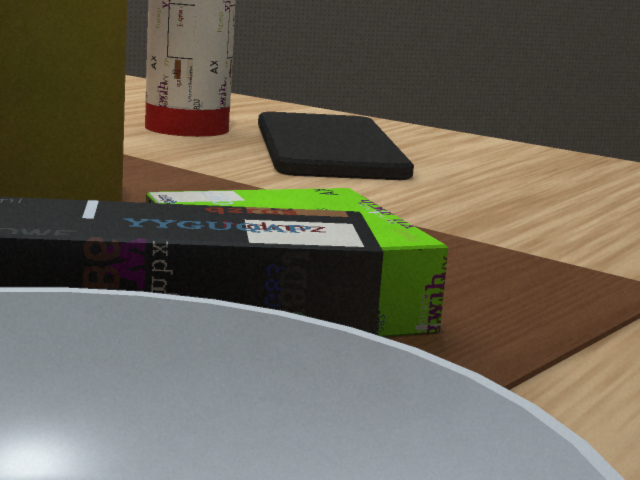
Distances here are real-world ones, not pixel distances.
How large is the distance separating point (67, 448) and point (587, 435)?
133 millimetres

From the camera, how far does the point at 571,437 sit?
0.198 metres

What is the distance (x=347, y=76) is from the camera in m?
3.379

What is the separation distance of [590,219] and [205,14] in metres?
0.239

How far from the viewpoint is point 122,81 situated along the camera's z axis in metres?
0.458

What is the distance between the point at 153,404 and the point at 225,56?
42.9 centimetres

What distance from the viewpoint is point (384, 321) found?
350mm

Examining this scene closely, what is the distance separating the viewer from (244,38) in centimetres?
324.2

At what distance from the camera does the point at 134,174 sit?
541 millimetres

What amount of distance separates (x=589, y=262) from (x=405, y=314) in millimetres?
131

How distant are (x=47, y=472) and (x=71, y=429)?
1.1cm

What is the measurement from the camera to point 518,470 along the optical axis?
20.2 centimetres

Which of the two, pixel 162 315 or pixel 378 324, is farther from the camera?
pixel 378 324

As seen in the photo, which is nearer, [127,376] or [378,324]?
[127,376]

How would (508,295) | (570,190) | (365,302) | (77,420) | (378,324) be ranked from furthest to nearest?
(570,190) > (508,295) > (378,324) > (365,302) > (77,420)

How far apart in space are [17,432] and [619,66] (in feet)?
11.941

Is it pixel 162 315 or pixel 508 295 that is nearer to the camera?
pixel 162 315

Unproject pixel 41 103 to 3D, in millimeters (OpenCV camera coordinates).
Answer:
(-100, -49, 424)

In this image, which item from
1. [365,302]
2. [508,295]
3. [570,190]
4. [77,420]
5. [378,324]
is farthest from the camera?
[570,190]

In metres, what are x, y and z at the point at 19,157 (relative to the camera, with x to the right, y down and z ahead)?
(-0.108, -0.030, 0.426)

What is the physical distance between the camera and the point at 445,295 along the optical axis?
396 millimetres

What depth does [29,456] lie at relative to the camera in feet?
0.772

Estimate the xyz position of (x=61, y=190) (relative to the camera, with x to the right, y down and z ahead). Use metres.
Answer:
(-0.095, -0.018, 0.437)
